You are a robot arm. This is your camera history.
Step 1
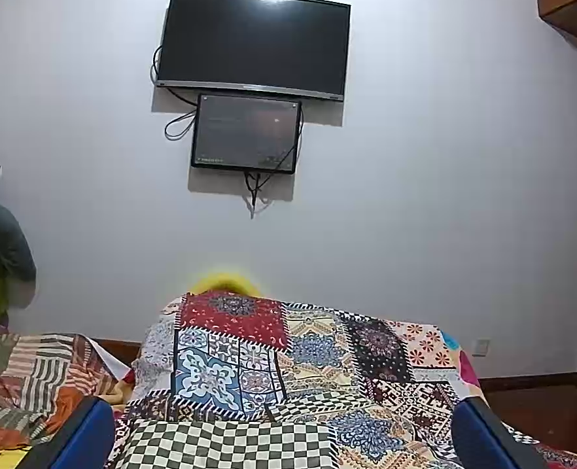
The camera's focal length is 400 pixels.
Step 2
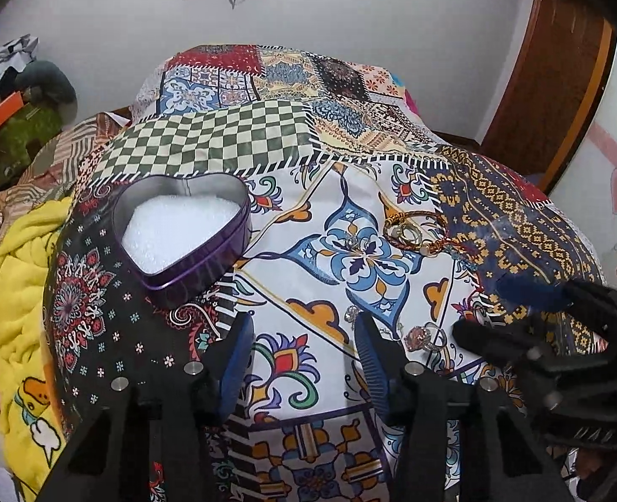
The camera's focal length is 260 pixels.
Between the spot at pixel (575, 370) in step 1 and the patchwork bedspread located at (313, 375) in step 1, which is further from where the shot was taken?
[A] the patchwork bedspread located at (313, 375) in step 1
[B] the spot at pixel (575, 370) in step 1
[B]

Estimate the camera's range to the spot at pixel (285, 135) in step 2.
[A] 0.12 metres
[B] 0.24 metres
[B]

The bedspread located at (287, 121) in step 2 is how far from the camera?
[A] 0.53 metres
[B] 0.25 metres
[B]

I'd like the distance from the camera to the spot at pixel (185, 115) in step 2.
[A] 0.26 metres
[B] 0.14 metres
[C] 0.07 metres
[A]

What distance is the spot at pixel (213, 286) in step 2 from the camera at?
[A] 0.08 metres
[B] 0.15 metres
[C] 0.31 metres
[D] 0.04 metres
[B]

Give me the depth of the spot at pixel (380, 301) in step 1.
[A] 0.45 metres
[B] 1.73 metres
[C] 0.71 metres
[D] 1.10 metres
[B]

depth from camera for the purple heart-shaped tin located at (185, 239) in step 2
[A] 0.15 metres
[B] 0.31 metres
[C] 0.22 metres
[A]

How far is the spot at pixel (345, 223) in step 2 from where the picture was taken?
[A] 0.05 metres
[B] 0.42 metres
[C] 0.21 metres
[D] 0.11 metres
[C]

